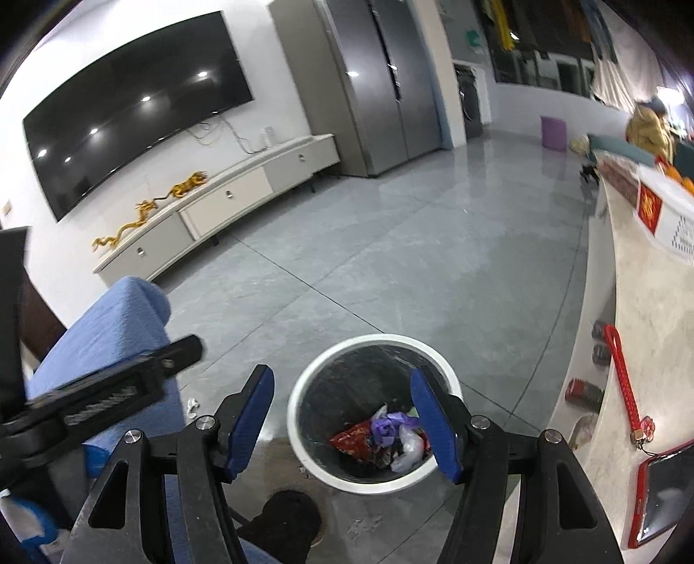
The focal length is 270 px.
Of the two, pixel (x=185, y=156) and pixel (x=485, y=440), which one is farther back? Answer in a sentence.
The farther one is pixel (x=185, y=156).
Of the two, pixel (x=398, y=493) and pixel (x=244, y=341), which one is farther back? Answer in a sentence.
The farther one is pixel (x=244, y=341).
Of the two, pixel (x=497, y=174) and pixel (x=564, y=343), which one is farther back? Answer in a sentence.
The farther one is pixel (x=497, y=174).
Where along the depth axis is pixel (x=455, y=183), counting from the camera? Tell me briefly.
1.432 meters, roughly.
Any idea how far pixel (x=485, y=440) is from pixel (x=398, y=493)? Tell me briefly.
Around 0.527 meters, point to point.
Could you tell me how far apart pixel (x=564, y=343) and pixel (x=497, y=174) really are? Answer in a sentence.
I'd say 1.390 meters.
